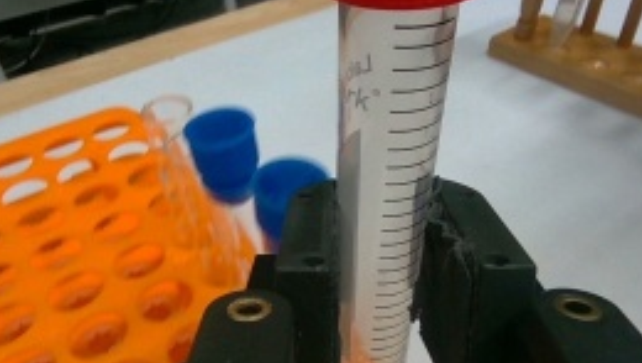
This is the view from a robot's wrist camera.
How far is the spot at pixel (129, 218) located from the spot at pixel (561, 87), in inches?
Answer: It's about 11.8 in.
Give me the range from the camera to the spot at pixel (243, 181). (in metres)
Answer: Somewhere near 0.127 m.
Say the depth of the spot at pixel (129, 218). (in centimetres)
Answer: Its depth is about 20.9 cm.
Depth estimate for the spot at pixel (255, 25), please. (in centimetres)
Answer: It's about 51.7 cm away.
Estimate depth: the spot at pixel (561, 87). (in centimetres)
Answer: The depth is 36.8 cm.
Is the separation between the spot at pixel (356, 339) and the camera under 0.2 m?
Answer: Yes.
